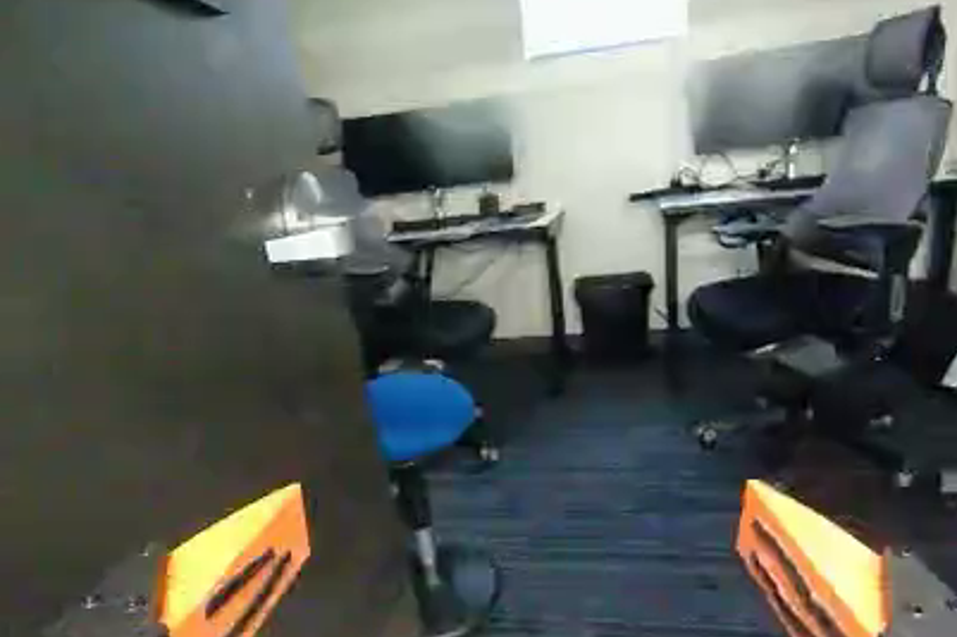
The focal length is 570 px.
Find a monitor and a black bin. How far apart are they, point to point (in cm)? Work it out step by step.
Monitor: at (457, 144), depth ~ 260.2 cm
Black bin: at (616, 299), depth ~ 264.0 cm
Difference across the image ~ 102.6 cm
Depth difference = 264.0 - 260.2 = 3.8 cm
Distance = sqrt(difference across the image**2 + depth difference**2) = sqrt(102.6**2 + 3.8**2) = 102.7 cm
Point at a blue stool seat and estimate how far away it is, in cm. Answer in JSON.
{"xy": [425, 411], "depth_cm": 114.6}
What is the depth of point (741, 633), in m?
1.22
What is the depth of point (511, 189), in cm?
281.0
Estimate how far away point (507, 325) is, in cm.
310.2
